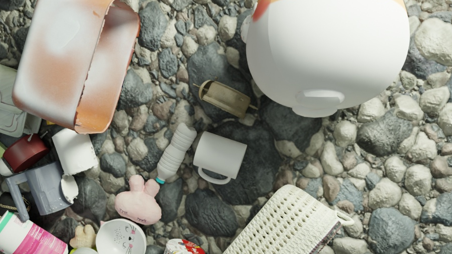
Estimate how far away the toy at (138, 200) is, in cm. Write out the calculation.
Opposite edges: (138, 174), (138, 223)
True size: about 10.8 cm
Apparent size = 223 - 174 = 49 px
Focal length: about 460 px
Distance from the camera = focal length * true size / apparent size = 460 * 10.8 / 49 = 101.4 cm
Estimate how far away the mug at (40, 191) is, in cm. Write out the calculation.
Opposite edges: (9, 191), (62, 173)
True size: about 12.5 cm
Apparent size = sqrt((62 - 9)^2 + (191 - 173)^2) = 56 px
Distance from the camera = focal length * true size / apparent size = 460 * 12.5 / 56 = 102.7 cm
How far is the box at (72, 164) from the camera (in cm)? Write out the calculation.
Opposite edges: (60, 130), (73, 202)
True size: about 16.1 cm
Apparent size = sqrt((73 - 60)^2 + (202 - 130)^2) = 73 px
Distance from the camera = focal length * true size / apparent size = 460 * 16.1 / 73 = 101.5 cm
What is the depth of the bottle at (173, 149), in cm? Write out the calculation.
Opposite edges: (189, 127), (158, 183)
True size: about 13.5 cm
Apparent size = sqrt((189 - 158)^2 + (183 - 127)^2) = 64 px
Distance from the camera = focal length * true size / apparent size = 460 * 13.5 / 64 = 97.0 cm
